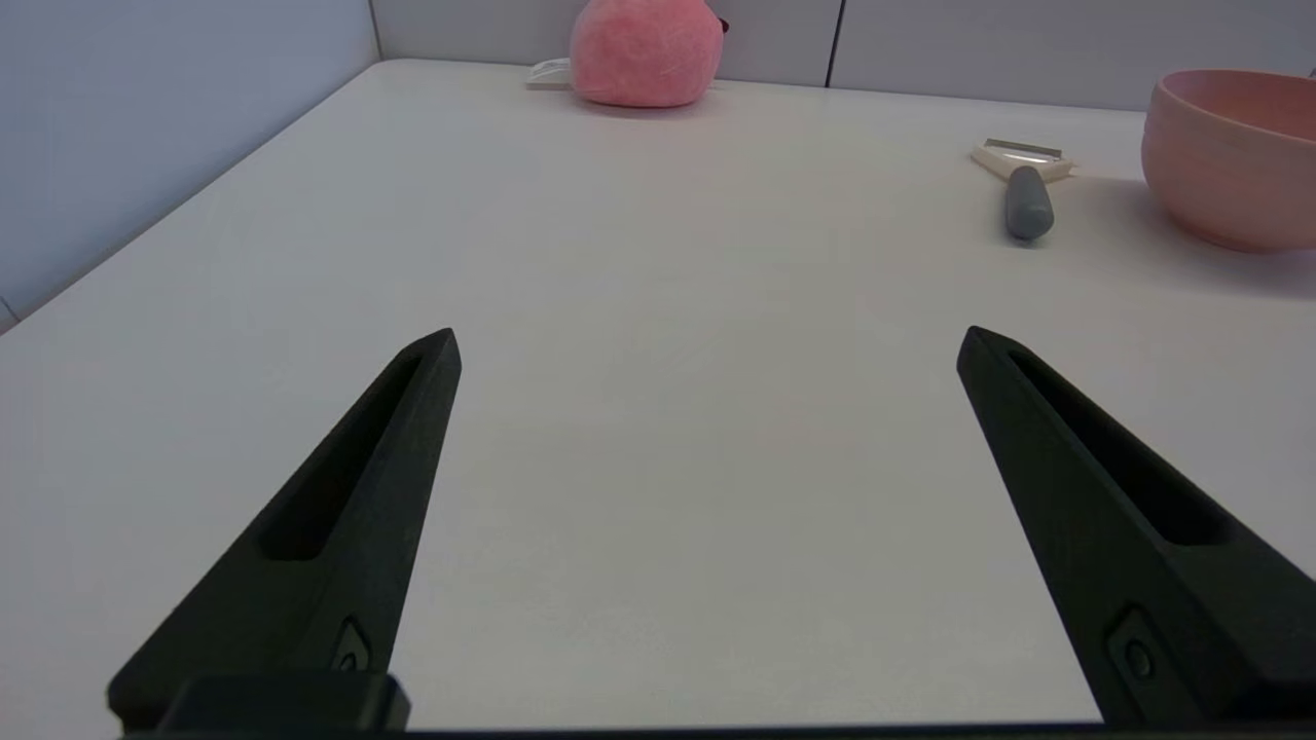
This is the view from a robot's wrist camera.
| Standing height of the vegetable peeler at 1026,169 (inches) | 0.7 |
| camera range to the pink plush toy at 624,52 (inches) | 19.0 |
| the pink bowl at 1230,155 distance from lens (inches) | 13.7 |
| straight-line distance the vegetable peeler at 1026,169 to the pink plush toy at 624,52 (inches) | 11.5 |
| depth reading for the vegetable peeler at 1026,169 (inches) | 17.5 |
